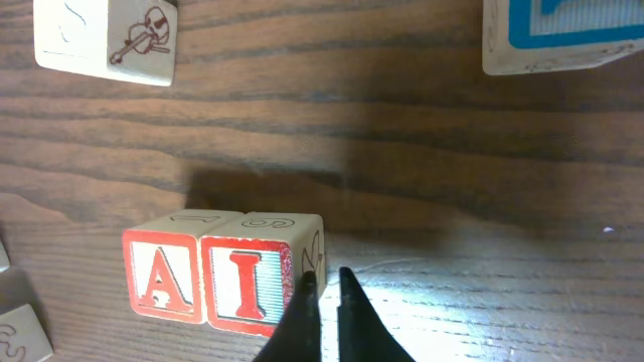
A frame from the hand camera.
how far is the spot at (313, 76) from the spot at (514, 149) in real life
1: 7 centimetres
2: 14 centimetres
1
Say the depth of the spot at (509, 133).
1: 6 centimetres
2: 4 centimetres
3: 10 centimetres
3
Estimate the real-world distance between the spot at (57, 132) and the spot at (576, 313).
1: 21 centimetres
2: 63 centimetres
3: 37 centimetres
1
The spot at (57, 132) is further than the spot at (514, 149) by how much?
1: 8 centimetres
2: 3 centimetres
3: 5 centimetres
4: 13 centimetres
3
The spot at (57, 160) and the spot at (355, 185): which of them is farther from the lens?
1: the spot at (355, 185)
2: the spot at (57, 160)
2
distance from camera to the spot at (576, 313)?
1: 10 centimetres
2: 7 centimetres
1
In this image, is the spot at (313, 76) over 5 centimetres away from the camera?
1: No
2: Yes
2
